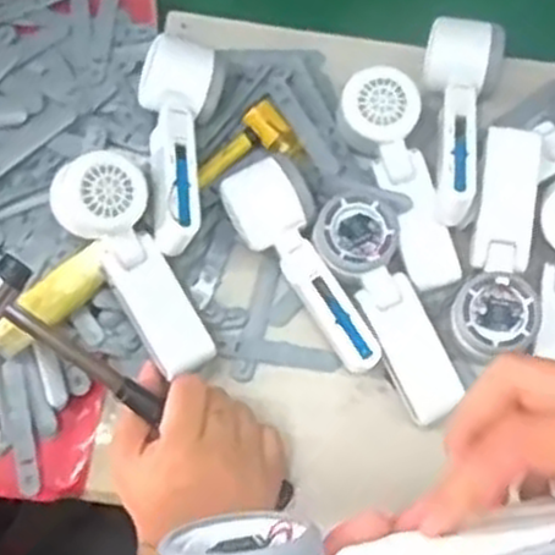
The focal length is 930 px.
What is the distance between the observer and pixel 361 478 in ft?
2.129

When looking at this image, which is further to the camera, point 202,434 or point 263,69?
point 263,69

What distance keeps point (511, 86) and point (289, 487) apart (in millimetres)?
357

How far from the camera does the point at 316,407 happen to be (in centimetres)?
66.2

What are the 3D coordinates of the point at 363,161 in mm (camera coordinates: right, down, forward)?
(66, -88, 702)

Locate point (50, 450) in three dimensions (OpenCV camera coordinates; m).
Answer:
(-0.159, 0.121, 0.656)

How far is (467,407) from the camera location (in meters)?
0.357

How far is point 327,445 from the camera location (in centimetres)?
65.5

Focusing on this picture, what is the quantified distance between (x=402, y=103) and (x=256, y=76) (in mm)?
123

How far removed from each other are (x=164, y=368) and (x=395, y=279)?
0.173 m

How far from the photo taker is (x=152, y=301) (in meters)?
0.648

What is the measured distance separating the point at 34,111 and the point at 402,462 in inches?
14.95

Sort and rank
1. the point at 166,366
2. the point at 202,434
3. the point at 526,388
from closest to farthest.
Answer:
1. the point at 526,388
2. the point at 202,434
3. the point at 166,366

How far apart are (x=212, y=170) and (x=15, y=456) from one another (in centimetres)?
24.7

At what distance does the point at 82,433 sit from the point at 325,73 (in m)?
0.331

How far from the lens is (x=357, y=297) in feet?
2.132

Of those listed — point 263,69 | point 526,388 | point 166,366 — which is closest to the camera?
point 526,388

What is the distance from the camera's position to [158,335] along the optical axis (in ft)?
2.125

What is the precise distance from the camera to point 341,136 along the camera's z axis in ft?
2.301

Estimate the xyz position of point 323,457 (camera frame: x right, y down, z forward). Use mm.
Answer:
(32, 126, 652)

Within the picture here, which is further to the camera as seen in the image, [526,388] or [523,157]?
[523,157]

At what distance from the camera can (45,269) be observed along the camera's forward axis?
0.678 metres

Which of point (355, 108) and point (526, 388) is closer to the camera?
point (526, 388)
